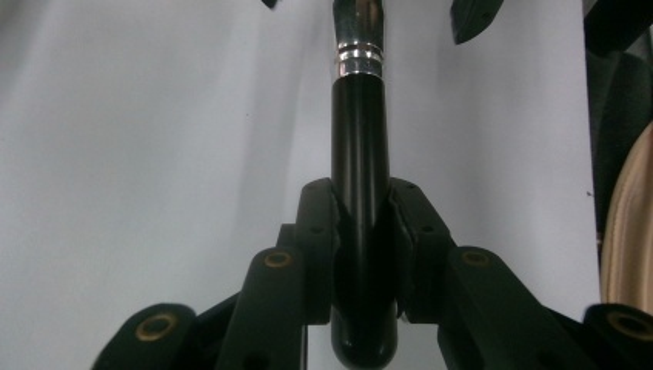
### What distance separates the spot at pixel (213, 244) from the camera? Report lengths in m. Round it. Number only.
0.14

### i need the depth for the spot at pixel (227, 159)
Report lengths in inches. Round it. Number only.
6

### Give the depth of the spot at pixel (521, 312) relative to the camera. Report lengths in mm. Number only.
55

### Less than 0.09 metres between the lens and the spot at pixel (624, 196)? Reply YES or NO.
NO

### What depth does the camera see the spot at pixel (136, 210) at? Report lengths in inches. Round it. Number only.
6

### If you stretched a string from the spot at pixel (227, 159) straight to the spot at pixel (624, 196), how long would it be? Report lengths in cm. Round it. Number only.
24

